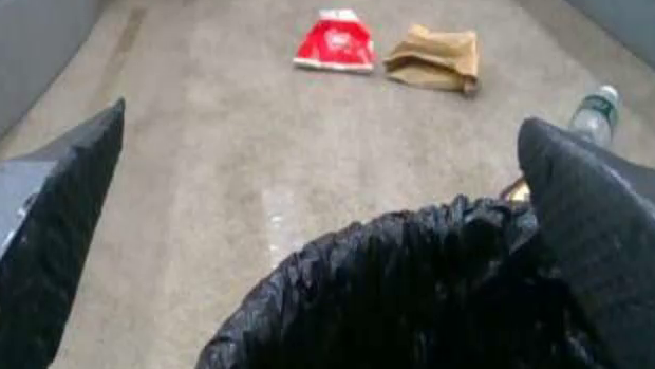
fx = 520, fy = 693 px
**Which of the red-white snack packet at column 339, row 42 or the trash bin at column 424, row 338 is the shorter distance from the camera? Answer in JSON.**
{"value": "trash bin"}

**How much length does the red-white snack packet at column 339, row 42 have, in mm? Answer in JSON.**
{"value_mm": 140}

